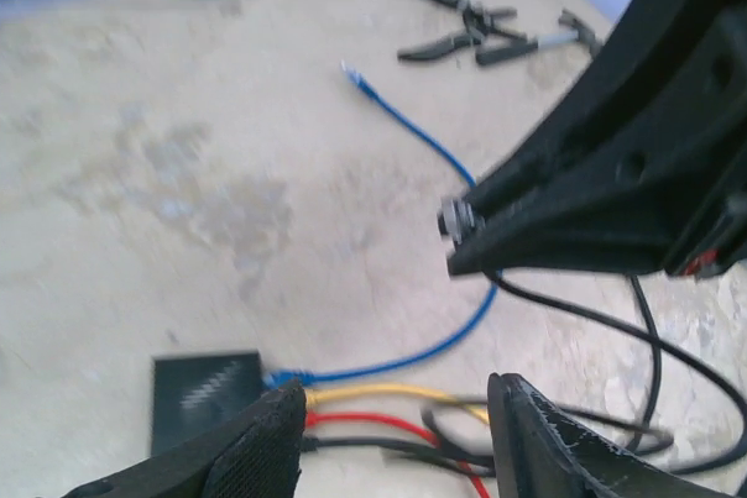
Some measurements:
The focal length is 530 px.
Where does the switch near 204,394 sit, left or right, with respect to the gripper?
1. left 2. right
1. left

From the fingertips, how far forward (along the gripper axis) is the switch near 204,394?
1. 9.5 cm 2. 75.4 cm 3. 37.8 cm 4. 18.9 cm
1. 9.5 cm

